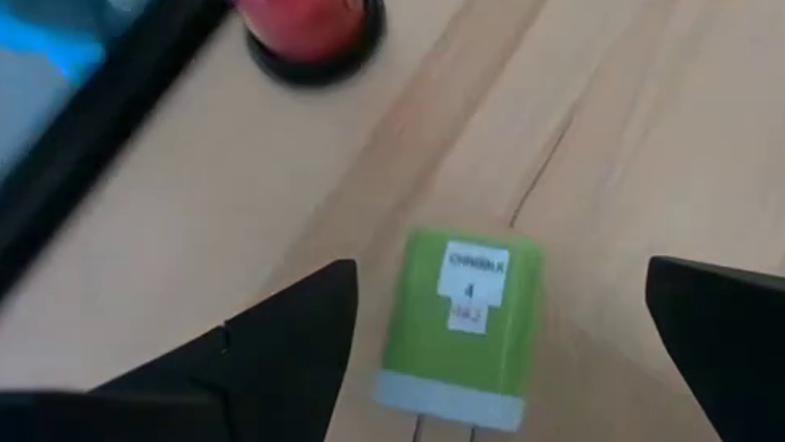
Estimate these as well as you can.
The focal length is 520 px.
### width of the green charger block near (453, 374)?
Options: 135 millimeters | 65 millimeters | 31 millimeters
31 millimeters

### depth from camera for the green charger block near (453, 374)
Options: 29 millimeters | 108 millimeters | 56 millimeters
108 millimeters

